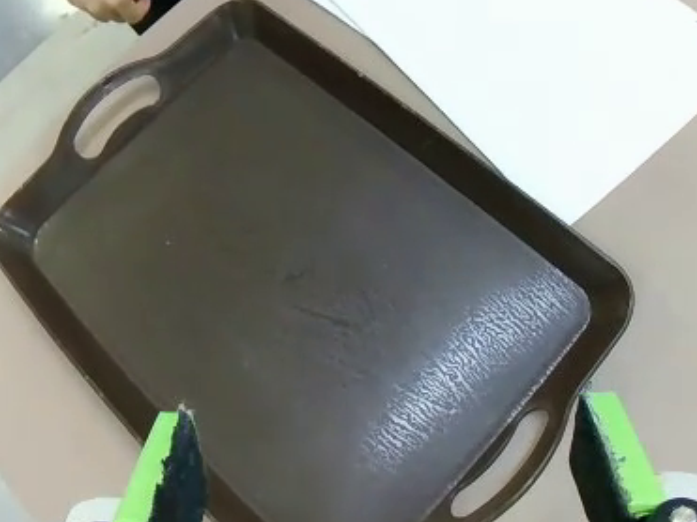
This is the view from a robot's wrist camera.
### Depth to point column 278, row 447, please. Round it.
Approx. 43 cm

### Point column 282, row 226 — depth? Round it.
Approx. 48 cm

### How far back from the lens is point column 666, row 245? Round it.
Approx. 45 cm

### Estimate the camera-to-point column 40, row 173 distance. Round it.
Approx. 49 cm

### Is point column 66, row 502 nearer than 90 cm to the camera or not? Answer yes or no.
Yes

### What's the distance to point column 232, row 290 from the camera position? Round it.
Approx. 47 cm

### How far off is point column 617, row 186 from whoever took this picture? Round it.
Approx. 47 cm

